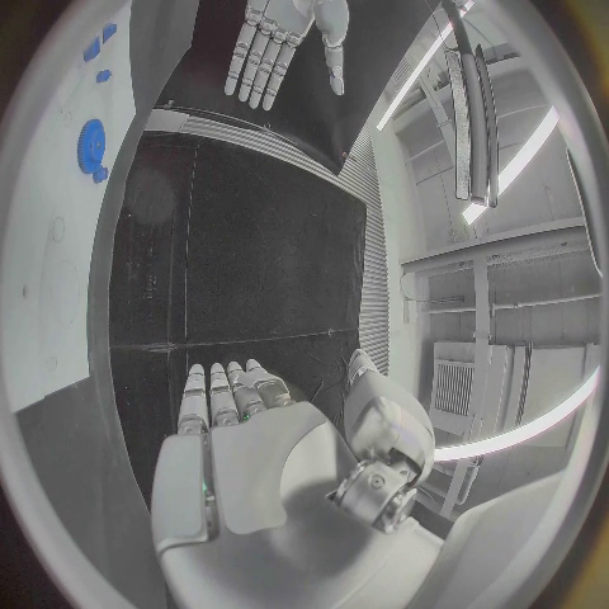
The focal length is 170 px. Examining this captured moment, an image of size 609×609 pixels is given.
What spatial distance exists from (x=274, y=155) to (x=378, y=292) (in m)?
1.08

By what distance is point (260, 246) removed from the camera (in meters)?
0.79

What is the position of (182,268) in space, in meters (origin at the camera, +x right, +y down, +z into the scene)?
(-0.498, -0.122, 0.625)

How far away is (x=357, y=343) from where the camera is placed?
1111 millimetres

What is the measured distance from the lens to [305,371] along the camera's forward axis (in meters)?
0.91

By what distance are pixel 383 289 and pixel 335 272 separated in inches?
22.67

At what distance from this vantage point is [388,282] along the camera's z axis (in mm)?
1345

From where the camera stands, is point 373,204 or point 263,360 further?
point 373,204

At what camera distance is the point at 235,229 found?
73.2cm

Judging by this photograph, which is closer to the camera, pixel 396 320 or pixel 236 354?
pixel 236 354

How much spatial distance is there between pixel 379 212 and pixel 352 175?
38.6 cm

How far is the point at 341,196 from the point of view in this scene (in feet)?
3.40

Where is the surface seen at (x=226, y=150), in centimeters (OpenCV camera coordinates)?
(-36.3, -61.7, 68.2)

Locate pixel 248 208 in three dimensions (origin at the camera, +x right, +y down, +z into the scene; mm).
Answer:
(-245, -367, 755)

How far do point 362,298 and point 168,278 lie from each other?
3.792 feet

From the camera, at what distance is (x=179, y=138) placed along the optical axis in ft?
1.85

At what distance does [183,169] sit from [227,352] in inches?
28.29

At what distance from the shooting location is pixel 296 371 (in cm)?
88.2

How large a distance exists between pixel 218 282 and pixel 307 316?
472mm

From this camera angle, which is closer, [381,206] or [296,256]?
[296,256]

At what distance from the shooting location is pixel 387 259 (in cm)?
138.4

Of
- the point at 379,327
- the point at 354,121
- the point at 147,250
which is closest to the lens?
the point at 147,250

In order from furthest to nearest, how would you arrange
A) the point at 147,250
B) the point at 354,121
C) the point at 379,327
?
the point at 379,327 > the point at 354,121 > the point at 147,250
